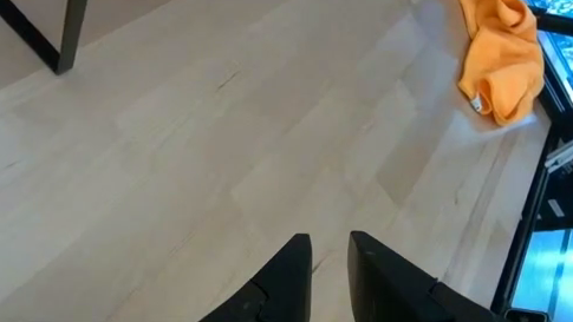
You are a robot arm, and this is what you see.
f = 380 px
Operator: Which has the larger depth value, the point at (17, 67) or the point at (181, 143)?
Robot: The point at (181, 143).
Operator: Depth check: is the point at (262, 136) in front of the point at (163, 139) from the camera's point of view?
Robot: No.
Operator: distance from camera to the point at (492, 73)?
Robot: 53.0 cm.
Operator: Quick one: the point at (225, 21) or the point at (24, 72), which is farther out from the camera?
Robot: The point at (225, 21).
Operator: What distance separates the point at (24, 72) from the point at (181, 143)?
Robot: 10.5 cm.
